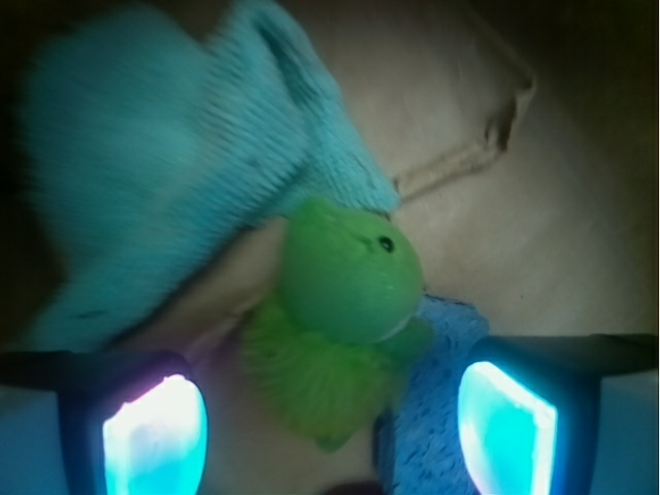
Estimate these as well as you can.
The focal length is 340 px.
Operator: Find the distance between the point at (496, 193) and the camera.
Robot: It's about 0.105 metres away.
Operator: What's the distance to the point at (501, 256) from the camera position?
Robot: Maybe 0.107 metres.
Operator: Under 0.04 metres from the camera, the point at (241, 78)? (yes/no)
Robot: No.
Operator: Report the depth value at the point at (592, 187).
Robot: It's roughly 0.106 metres from the lens.
